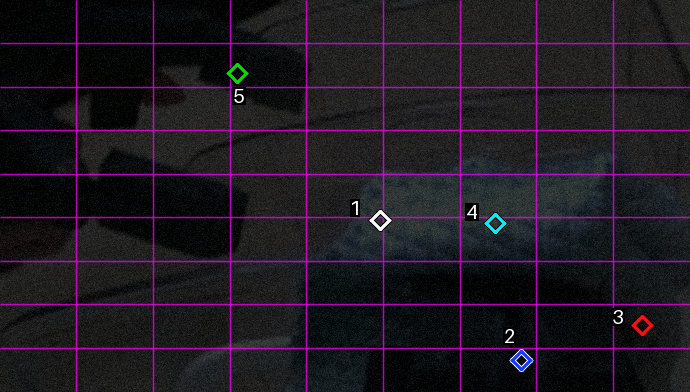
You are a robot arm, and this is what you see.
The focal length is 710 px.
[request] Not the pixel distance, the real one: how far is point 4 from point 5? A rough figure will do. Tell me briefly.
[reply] A string stretched from point 4 to point 5 would measure 20 cm.
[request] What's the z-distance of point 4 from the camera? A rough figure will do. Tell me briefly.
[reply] The distance from the camera to point 4 is 9 cm.
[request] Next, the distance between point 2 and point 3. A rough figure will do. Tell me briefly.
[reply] Measured in 3D, the distance from point 2 to point 3 is 2 cm.
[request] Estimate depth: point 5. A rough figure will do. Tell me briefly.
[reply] The distance from the camera to point 5 is 28 cm.
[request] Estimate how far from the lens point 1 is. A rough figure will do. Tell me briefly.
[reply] The camera is separated from point 1 by 9 cm.
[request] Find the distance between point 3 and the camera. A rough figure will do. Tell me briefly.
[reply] The distance from the camera to point 3 is 9 cm.
